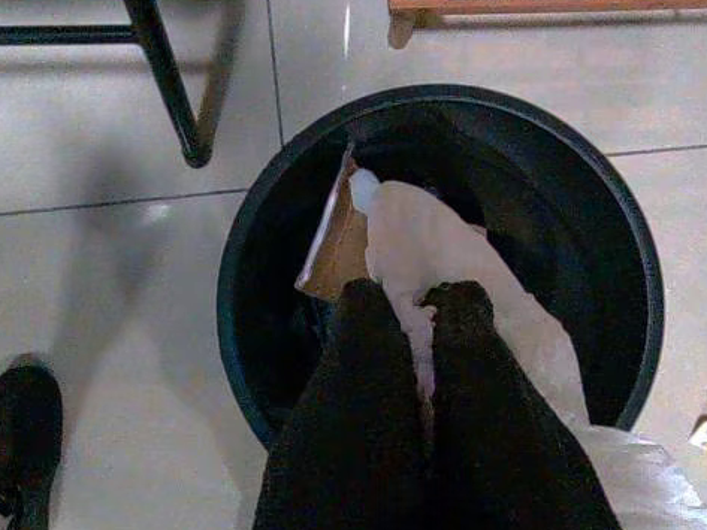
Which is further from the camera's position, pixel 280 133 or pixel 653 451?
pixel 280 133

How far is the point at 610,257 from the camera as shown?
37.6cm

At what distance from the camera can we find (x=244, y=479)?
56.6 centimetres

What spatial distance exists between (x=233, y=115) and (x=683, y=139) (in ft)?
1.483

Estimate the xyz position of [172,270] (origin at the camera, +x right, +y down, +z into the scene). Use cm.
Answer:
(-17.2, 0.6, 57.7)

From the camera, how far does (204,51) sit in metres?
0.588

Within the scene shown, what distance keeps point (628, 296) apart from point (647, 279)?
2.7cm

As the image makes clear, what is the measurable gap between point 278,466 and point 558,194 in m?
0.371

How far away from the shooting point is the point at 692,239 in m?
0.600

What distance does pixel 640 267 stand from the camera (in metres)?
0.344

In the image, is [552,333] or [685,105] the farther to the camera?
[685,105]

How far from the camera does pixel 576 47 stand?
0.595 meters

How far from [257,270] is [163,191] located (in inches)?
9.89

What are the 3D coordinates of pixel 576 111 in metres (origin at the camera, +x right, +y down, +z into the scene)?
(0.222, -0.154, 0.594)

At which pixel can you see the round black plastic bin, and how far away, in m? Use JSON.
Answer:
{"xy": [259, 250], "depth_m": 0.365}

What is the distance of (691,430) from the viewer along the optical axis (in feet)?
1.914

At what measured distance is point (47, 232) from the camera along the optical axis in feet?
1.887

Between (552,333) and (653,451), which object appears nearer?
(653,451)

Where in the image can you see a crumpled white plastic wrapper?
(523, 321)
